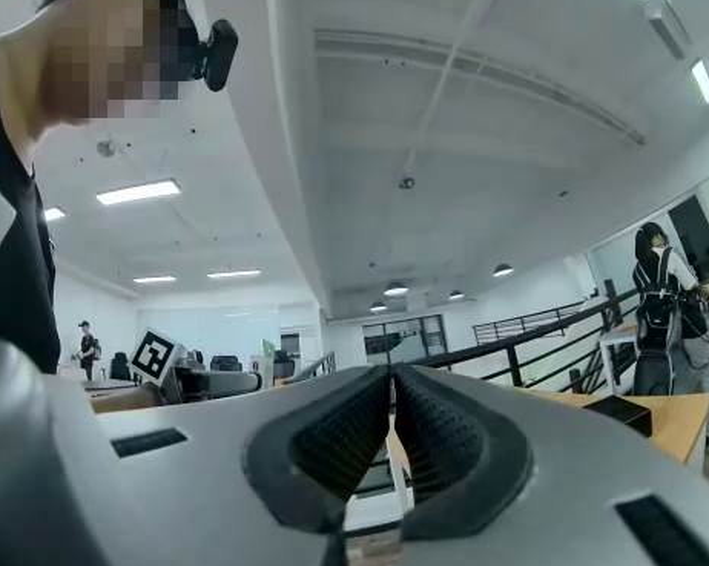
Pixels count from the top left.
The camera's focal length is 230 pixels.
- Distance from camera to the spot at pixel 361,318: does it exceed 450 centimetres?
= Yes
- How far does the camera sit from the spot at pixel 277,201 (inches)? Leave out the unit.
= 61.2
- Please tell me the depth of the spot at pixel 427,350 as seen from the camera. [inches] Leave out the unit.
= 308.3
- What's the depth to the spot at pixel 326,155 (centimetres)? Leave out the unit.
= 288.7
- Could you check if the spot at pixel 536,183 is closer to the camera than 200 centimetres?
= No
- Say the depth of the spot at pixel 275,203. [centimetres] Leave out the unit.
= 157.6
